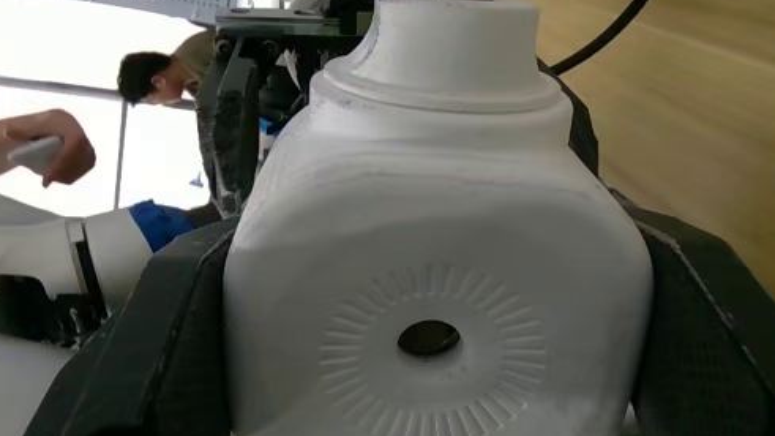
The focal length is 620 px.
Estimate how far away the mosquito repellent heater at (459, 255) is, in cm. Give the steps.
True span ≈ 5.3 cm
Endpoints: (234, 239), (648, 269)
Span in pixels = √((648 − 234)² + (269 − 239)²) = 415 px
Depth = focal length × true span ÷ span in pixels = 620 × 5.3 ÷ 415 = 7.9 cm
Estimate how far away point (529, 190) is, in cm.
7.4
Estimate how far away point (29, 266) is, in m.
0.315
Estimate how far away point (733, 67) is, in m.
0.293
